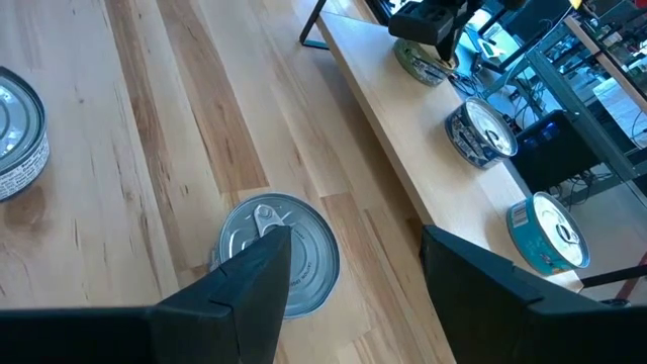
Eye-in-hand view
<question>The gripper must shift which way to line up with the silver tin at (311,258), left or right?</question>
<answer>Left</answer>
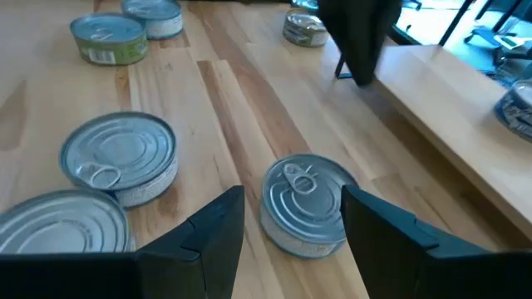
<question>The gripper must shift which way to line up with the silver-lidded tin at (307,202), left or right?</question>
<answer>Right</answer>
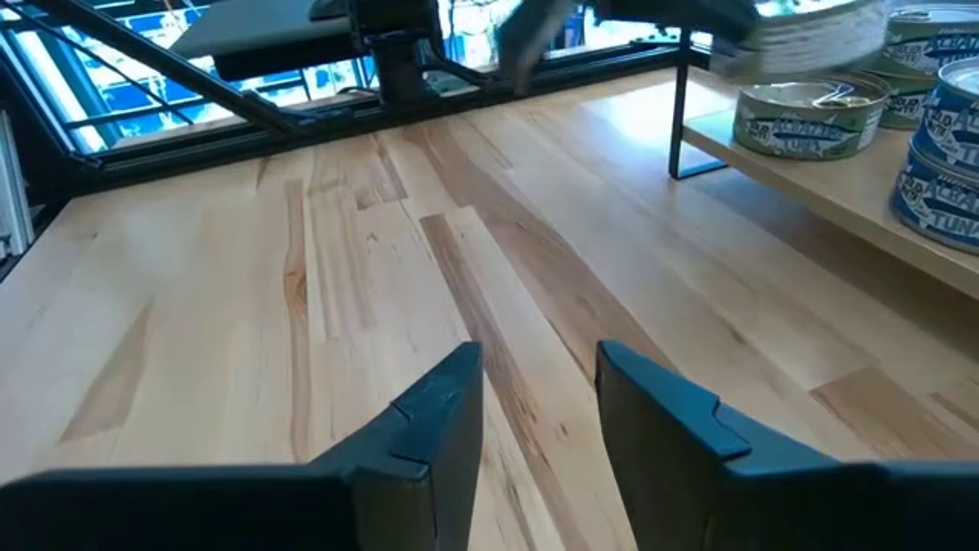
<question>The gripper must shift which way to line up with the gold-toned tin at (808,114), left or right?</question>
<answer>Right</answer>
